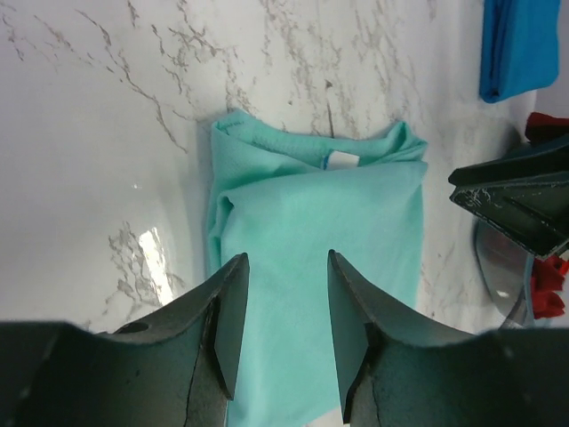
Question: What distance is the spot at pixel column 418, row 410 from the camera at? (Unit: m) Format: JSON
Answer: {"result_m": 0.05}

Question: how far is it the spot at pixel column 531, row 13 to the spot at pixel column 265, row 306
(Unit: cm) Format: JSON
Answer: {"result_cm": 46}

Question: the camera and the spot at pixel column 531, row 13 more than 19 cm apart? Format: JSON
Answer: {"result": true}

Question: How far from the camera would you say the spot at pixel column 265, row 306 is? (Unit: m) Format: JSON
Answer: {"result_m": 0.21}

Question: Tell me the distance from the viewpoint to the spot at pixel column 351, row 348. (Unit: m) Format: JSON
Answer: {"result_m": 0.09}

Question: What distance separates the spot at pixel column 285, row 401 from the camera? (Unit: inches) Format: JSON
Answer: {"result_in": 9}

